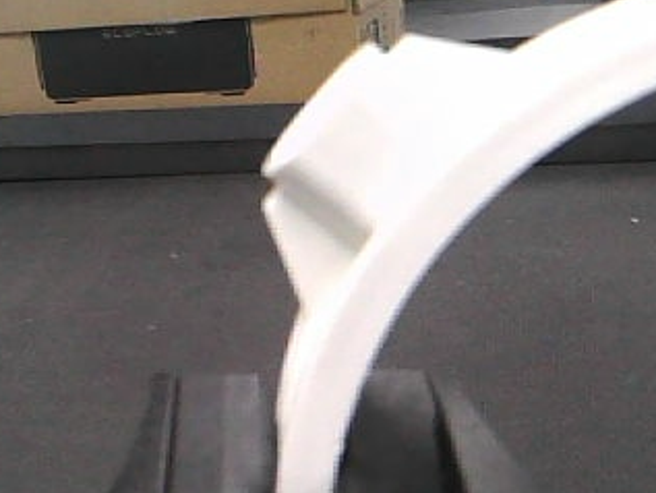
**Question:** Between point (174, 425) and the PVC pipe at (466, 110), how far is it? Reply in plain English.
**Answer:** The straight-line distance between the PVC pipe at (466, 110) and point (174, 425) is 39 millimeters.

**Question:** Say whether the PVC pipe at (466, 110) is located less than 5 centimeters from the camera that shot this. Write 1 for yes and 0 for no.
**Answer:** 0

